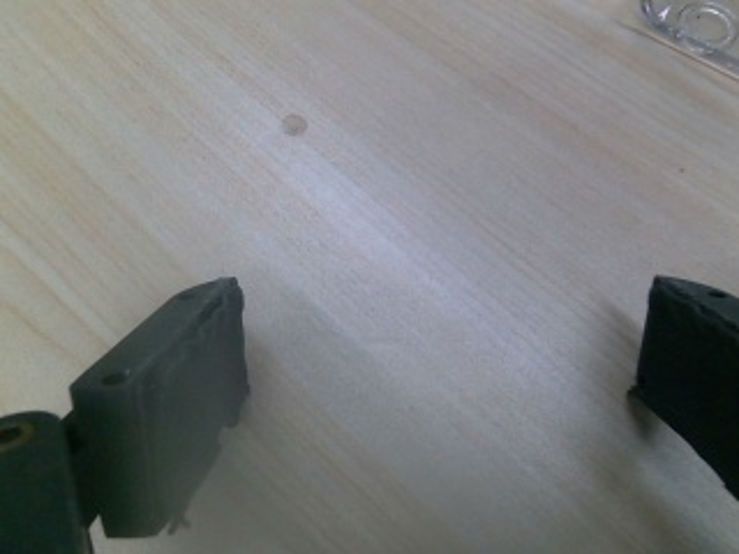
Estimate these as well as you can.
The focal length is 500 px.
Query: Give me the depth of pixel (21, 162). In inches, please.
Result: ~4.9 in.
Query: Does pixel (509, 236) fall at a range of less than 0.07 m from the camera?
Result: Nope.
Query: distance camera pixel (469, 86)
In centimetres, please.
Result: ~12.5 cm.
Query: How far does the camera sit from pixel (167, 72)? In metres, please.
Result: ~0.132 m.
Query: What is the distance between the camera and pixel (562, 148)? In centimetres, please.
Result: ~11.7 cm.
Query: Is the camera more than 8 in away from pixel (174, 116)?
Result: Nope.
